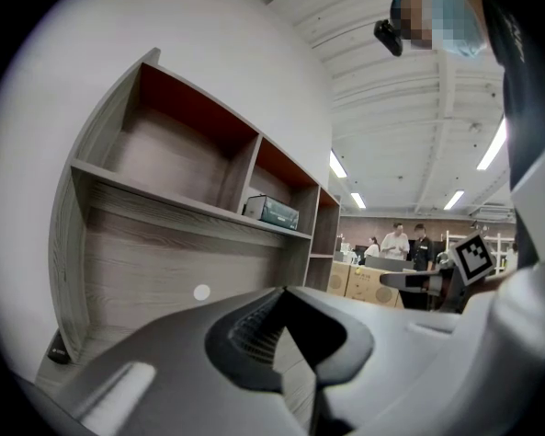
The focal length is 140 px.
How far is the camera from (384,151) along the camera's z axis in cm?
193.3

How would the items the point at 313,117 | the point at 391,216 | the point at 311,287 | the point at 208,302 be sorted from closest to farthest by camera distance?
the point at 208,302 → the point at 311,287 → the point at 313,117 → the point at 391,216

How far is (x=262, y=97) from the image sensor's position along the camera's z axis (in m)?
0.469

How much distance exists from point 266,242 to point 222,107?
414 mm

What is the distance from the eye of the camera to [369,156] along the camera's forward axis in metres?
2.219

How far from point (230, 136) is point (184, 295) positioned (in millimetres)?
435

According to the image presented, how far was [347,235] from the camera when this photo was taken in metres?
4.629

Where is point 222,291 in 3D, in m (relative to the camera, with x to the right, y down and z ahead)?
(-0.153, 0.222, 0.382)

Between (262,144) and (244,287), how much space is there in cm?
44.7

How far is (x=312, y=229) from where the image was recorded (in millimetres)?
488

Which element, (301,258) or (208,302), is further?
(301,258)

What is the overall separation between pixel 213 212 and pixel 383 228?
5494 millimetres

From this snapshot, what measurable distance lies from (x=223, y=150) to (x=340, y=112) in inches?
81.59

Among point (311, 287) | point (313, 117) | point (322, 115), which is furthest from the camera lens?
point (322, 115)

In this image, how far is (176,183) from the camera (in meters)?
0.298

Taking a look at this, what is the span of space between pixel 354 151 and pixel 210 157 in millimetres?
2751

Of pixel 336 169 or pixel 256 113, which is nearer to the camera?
pixel 256 113

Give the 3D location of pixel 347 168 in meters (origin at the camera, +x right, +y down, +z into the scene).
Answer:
(1.690, -1.124, 2.791)

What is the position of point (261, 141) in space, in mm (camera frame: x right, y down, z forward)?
(-30, -198, 332)

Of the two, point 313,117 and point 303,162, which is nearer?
point 303,162

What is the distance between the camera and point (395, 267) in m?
1.729

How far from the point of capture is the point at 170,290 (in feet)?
0.919

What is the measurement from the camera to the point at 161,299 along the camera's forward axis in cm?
26.1
